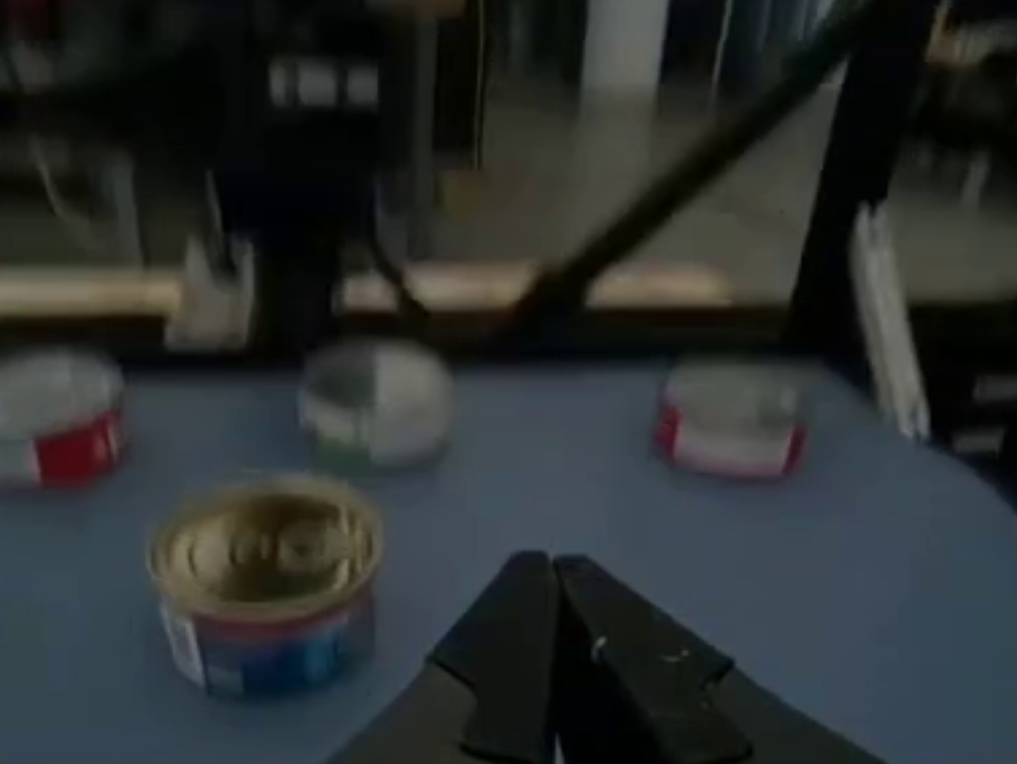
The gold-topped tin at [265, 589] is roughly 7.6 cm across.
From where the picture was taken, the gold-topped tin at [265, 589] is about 30.7 cm away.
